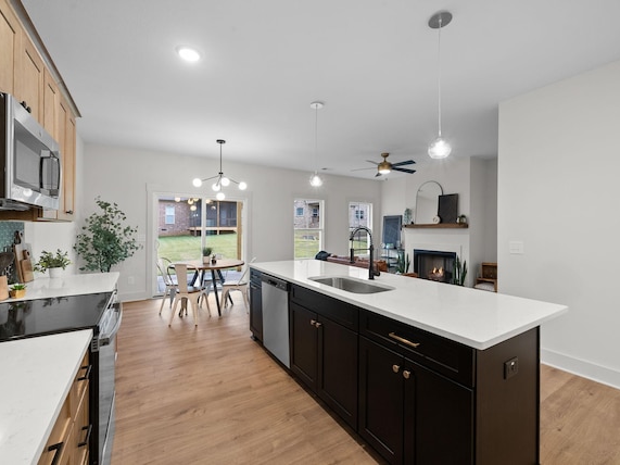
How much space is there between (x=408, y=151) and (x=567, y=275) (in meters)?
3.22

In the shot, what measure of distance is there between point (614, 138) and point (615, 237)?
807 mm

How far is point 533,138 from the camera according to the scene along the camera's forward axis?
2.89m

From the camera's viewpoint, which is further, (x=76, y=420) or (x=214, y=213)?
(x=214, y=213)

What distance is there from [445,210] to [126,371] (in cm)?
558

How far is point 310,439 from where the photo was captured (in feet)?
6.20

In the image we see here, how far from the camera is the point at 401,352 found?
152cm

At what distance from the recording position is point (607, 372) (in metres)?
2.46

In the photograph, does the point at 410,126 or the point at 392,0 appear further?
the point at 410,126

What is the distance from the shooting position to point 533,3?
1.78 metres

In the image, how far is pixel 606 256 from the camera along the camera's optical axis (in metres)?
2.46

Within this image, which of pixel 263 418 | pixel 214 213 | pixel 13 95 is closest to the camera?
pixel 13 95

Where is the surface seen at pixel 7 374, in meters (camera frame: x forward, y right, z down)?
(0.99, -0.95, 0.45)

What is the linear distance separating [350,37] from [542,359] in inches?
132

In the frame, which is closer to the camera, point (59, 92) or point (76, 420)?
point (76, 420)

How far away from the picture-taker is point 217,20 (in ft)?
6.56

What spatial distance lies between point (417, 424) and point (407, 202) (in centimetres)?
582

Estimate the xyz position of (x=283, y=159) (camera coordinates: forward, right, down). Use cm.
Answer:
(587, -49, -141)

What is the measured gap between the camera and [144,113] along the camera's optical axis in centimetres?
363

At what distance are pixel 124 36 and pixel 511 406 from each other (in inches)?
127

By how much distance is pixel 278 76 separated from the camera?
8.91ft

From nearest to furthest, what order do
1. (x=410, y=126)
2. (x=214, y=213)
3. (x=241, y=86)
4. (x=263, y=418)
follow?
(x=263, y=418)
(x=241, y=86)
(x=410, y=126)
(x=214, y=213)

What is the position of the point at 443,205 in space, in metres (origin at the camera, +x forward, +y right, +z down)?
(5.95, 2.65, -0.53)
